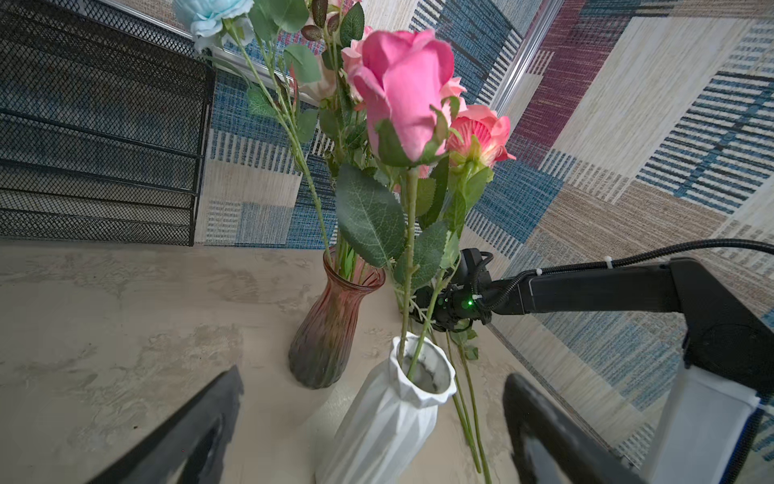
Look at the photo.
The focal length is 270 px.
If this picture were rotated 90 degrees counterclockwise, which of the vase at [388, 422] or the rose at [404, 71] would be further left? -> the rose
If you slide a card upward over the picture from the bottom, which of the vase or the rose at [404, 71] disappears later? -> the rose
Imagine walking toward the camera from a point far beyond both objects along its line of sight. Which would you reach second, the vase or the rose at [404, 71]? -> the rose
